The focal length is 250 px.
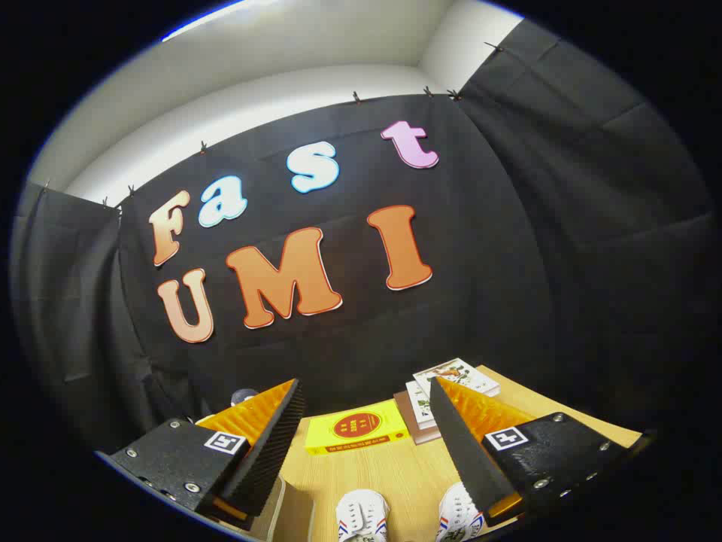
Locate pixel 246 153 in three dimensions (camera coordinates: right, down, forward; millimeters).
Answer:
(-535, -637, 944)

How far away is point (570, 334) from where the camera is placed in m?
0.718

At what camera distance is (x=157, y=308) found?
0.862 metres

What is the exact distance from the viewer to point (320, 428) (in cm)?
52.4

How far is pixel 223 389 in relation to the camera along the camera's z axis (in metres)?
0.819

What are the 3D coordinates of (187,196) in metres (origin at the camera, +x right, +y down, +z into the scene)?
(-0.839, -0.427, 0.932)

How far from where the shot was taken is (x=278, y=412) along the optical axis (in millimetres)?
95

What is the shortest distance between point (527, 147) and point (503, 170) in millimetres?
199

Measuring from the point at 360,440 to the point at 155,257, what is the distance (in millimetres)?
1225

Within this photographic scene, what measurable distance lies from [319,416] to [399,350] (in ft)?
1.228

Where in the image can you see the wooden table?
(394, 471)

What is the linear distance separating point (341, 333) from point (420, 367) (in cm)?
31.7

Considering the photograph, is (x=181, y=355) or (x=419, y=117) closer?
(x=181, y=355)

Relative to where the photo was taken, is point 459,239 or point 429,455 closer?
point 429,455

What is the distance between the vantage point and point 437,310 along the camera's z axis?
825mm

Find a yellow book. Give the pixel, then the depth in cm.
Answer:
[356,427], 50.4 cm

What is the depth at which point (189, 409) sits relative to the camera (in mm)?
792

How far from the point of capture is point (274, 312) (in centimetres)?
83.8

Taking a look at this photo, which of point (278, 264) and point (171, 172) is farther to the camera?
point (171, 172)
